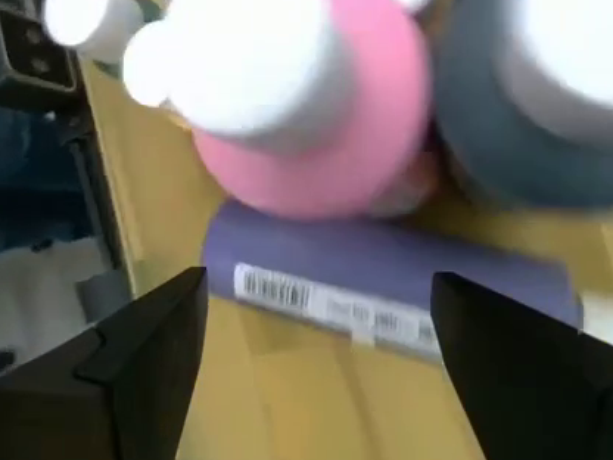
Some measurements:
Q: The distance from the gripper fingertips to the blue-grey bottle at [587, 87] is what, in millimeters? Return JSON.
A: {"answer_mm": 64}
